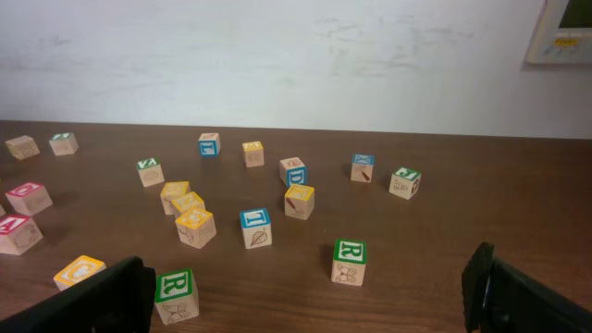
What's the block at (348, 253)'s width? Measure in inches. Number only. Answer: 1.2
